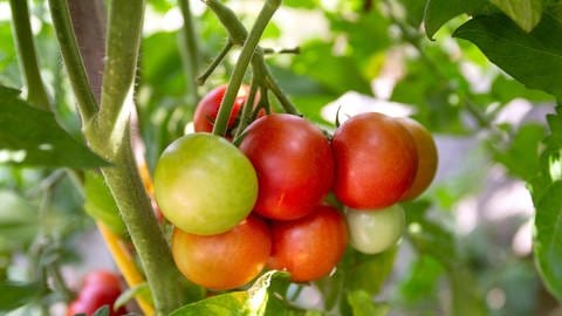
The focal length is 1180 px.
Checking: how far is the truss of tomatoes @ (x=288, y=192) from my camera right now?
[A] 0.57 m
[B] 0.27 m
A
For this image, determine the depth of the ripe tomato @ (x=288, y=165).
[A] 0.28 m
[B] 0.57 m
B
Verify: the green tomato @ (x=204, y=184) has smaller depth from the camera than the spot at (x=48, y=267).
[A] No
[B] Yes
B
